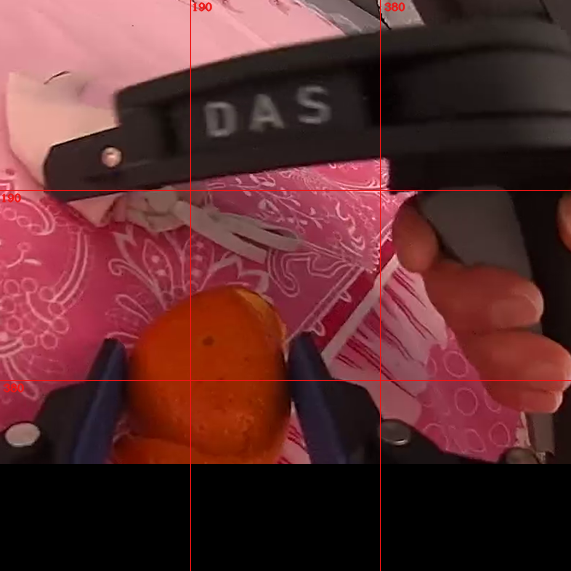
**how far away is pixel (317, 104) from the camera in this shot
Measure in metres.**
around 0.068 metres

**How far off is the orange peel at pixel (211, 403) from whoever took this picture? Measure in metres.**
around 0.100 metres

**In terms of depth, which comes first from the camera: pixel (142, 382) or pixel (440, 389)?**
pixel (142, 382)

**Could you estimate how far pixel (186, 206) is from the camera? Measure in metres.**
around 0.172 metres

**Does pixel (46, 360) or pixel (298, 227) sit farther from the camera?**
pixel (298, 227)

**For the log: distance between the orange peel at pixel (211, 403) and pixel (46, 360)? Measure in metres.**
around 0.048 metres

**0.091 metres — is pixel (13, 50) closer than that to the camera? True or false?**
false

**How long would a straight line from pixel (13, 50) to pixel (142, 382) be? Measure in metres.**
around 0.178 metres

